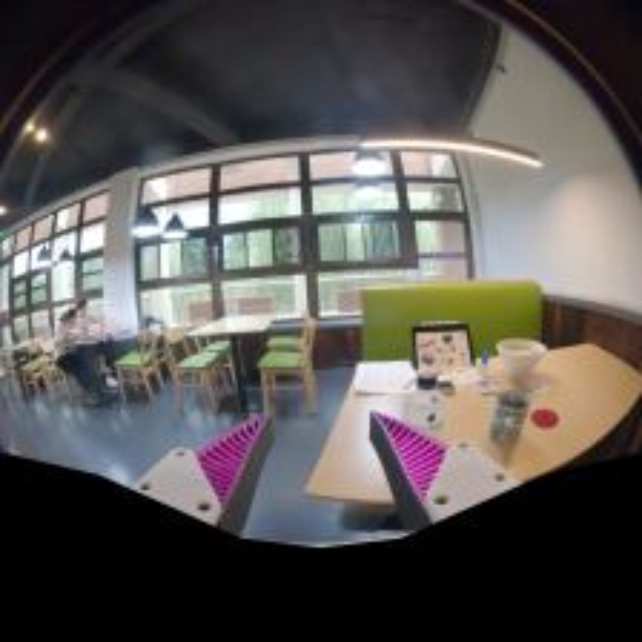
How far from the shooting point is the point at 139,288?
2900mm

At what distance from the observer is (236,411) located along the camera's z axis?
2128mm

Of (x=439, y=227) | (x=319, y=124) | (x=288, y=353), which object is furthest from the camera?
(x=439, y=227)

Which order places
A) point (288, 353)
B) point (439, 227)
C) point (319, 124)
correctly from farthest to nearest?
point (439, 227) → point (319, 124) → point (288, 353)

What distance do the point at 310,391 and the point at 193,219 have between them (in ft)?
9.336

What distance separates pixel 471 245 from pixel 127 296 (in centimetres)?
485.5

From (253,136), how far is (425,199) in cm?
256.6

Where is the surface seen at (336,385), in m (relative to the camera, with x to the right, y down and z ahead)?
(0.155, 0.724, 2.689)

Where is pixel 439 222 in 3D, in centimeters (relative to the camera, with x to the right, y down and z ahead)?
(166.4, -138.3, 308.2)

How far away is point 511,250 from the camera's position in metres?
1.988

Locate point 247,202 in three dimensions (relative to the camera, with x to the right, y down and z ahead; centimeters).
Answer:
(-105.7, -166.3, 315.9)

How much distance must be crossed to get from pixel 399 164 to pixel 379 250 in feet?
4.459

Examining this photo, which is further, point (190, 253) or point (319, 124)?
point (190, 253)

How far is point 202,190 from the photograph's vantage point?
2.935m

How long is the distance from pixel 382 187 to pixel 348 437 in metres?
3.440

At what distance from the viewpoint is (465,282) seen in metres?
1.371

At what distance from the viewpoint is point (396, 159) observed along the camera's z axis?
2.951 m

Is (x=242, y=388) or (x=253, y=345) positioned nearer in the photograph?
(x=242, y=388)

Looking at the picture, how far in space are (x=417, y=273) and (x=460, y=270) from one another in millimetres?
743

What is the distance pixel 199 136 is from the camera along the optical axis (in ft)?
7.400

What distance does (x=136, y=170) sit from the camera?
2376mm

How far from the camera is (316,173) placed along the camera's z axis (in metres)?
3.143

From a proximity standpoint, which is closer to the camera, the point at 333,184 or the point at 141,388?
the point at 141,388
